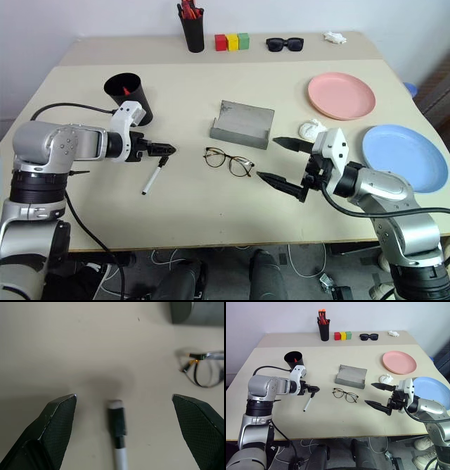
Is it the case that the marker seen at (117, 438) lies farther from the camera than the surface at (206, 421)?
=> yes
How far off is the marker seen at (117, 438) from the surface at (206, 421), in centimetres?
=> 7 cm
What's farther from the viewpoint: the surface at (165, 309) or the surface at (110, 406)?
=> the surface at (165, 309)
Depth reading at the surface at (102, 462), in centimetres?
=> 12 cm
